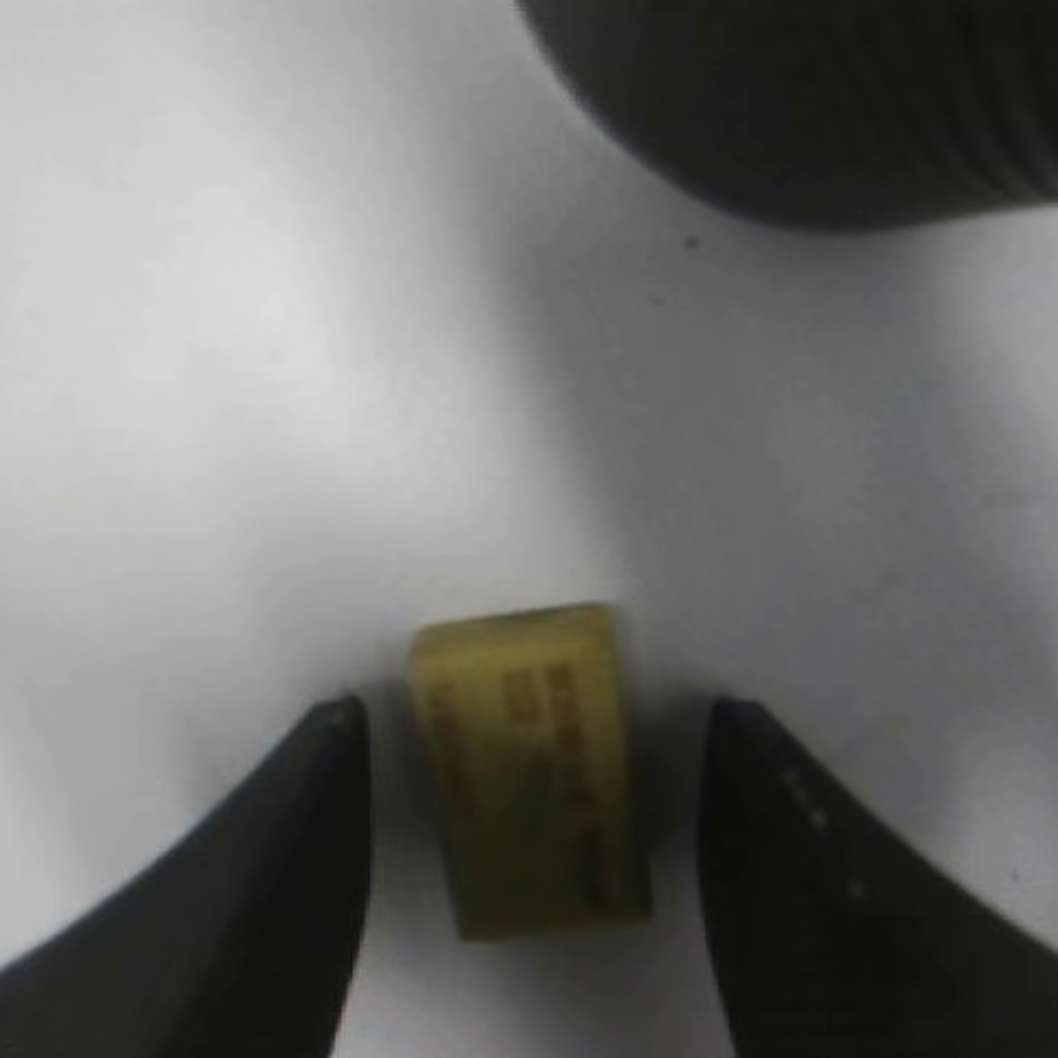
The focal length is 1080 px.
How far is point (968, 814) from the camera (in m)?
0.12
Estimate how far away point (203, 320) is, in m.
0.12
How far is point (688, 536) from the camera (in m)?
0.12
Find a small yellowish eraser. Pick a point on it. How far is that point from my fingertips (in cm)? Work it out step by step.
Where the fingertips would meet: pixel (534, 808), depth ≈ 12.0 cm
Small yellowish eraser: pixel (521, 717), depth ≈ 11.1 cm
Ahead = object depth − fingertip depth = 11.1 − 12.0 = -0.9 cm
Right of the fingertips ≈ -0.2 cm
Down from the fingertips ≈ -1.2 cm
Distance = √(ahead² + right² + down²) = √((-0.9)² + (-0.2)² + (-1.2)²) = 1.5 cm
